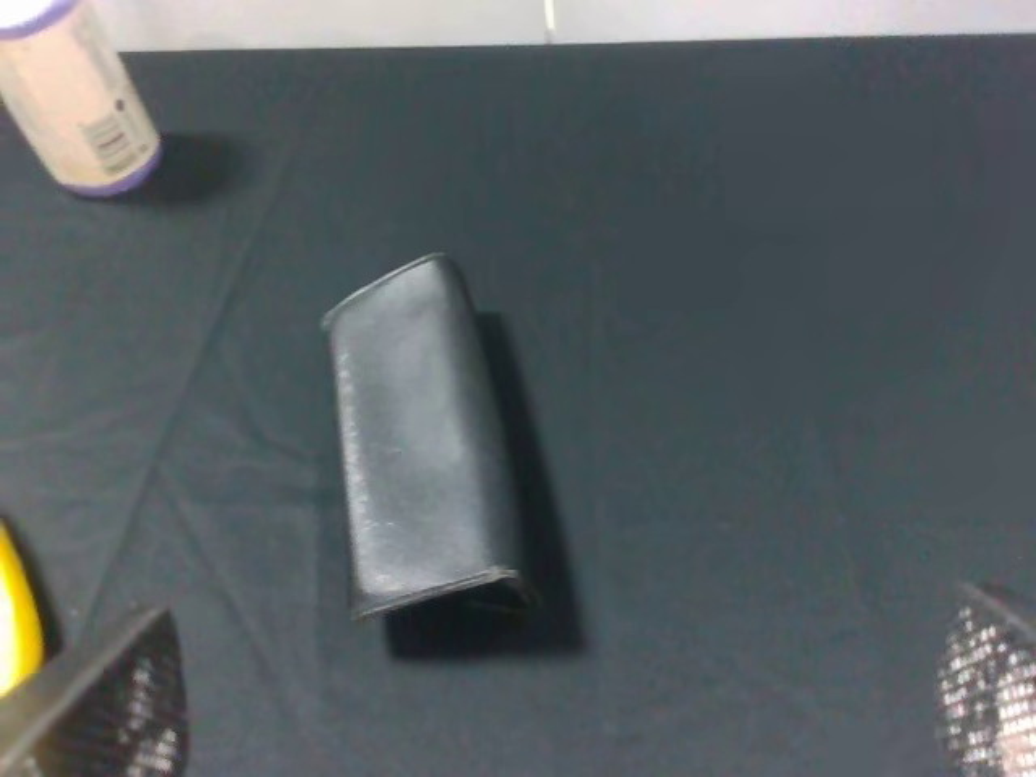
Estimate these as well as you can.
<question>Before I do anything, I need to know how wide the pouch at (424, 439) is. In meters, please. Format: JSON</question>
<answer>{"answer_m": 0.070}</answer>
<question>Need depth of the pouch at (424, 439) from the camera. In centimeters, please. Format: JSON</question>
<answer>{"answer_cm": 40.0}</answer>
